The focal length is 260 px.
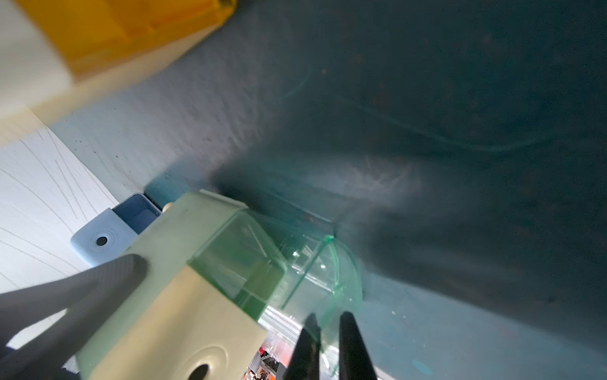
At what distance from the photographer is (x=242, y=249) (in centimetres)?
12.2

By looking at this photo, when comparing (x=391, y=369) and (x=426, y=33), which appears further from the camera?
(x=391, y=369)

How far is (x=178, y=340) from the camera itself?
0.334ft

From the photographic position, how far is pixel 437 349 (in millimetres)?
107

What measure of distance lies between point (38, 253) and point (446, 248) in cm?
80.4

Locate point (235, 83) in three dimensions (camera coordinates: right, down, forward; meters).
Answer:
(-0.020, -0.030, 0.080)

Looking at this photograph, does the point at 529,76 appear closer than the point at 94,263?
Yes

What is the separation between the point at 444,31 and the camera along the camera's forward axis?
3.8 cm

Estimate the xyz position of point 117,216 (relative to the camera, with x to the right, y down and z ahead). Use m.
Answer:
(-0.203, 0.027, 0.304)

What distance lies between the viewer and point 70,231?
0.626 meters

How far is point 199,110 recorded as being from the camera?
106mm

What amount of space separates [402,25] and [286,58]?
0.095 feet

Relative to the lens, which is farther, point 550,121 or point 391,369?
point 391,369

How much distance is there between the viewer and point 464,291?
0.074 m

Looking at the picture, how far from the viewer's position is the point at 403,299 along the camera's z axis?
9.9cm

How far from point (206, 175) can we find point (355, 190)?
101 mm

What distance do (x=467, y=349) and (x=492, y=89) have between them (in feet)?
0.298

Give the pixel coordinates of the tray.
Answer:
(307, 270)
